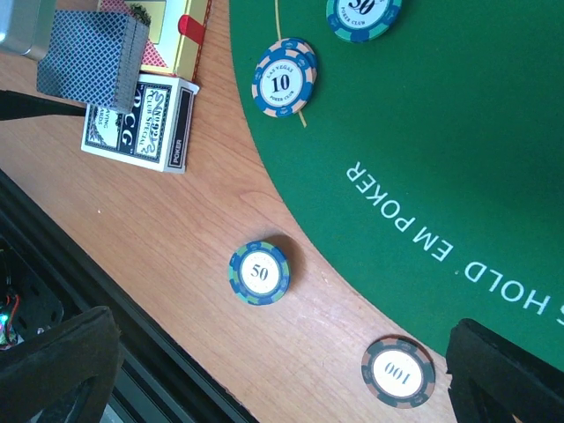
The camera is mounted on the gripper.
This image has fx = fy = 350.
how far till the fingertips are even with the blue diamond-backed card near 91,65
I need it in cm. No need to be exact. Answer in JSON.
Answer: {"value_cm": 19}
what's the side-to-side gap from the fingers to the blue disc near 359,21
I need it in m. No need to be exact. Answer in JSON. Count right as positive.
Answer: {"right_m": 0.04}
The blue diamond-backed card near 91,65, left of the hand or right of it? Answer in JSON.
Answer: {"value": "left"}
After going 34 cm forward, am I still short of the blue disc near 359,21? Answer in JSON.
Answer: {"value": false}
